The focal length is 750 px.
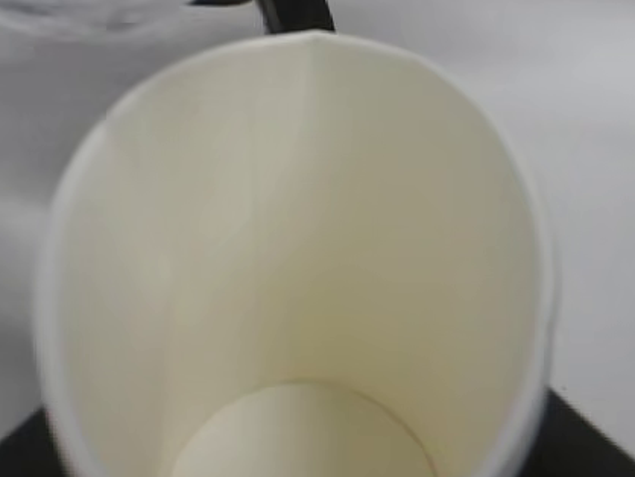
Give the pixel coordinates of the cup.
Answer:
[301, 286]

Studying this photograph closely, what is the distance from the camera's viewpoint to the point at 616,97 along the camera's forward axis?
0.951 ft

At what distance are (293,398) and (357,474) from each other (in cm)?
2.1

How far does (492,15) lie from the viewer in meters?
0.327

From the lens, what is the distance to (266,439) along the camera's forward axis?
0.554ft

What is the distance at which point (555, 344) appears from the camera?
0.213 meters

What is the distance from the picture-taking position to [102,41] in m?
0.298

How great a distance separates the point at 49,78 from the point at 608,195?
207mm

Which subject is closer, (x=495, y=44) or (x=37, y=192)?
(x=37, y=192)

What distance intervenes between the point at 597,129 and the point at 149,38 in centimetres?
18.0

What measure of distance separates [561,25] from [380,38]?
0.082 m

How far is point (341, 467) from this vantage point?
0.165 m

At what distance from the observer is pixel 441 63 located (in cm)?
30.1

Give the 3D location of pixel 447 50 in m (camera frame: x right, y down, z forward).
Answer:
(0.054, -0.078, 0.307)

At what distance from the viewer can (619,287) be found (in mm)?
227

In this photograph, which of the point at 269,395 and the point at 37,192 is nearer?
the point at 269,395

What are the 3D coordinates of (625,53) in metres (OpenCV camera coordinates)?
(0.128, -0.077, 0.311)

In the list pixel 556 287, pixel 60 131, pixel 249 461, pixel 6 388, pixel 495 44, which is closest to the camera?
pixel 249 461
